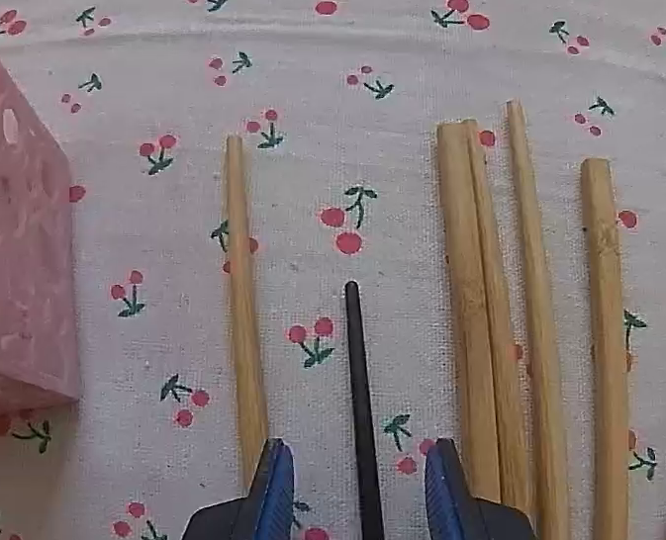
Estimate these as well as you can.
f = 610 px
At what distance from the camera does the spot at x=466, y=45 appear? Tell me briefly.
The spot at x=466, y=45 sits about 7.7 inches away.
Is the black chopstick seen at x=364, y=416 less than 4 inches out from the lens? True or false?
False.
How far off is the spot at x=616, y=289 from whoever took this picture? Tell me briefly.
6.7 inches or so.
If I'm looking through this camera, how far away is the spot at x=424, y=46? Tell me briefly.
Roughly 7.7 inches.
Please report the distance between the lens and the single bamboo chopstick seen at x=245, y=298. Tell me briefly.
Maybe 6.6 inches.
